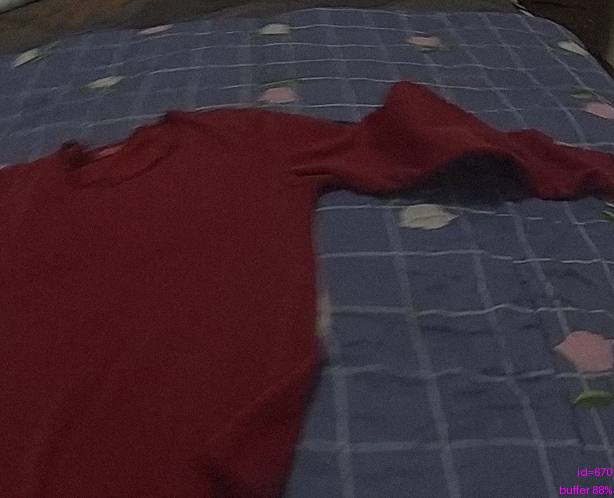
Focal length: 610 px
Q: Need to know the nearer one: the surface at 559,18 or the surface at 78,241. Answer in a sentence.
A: Out of the surface at 559,18 and the surface at 78,241, closest to the camera is the surface at 78,241.
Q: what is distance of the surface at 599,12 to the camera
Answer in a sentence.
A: The estimated depth of the surface at 599,12 from the camera is 1893 millimetres.
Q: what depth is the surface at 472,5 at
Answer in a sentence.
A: The depth of the surface at 472,5 is 1116 millimetres.
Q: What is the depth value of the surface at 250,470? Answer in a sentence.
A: The range from the camera to the surface at 250,470 is 362 millimetres.
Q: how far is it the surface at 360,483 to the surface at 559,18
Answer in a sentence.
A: The vector from the surface at 360,483 to the surface at 559,18 has a length of 1988 millimetres.
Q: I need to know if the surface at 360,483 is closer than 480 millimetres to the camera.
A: yes
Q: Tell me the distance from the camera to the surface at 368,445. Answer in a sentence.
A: From the lens, the surface at 368,445 is about 403 millimetres away.
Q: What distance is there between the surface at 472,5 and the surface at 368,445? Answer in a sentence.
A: The Euclidean distance from the surface at 472,5 to the surface at 368,445 measures 991 millimetres.
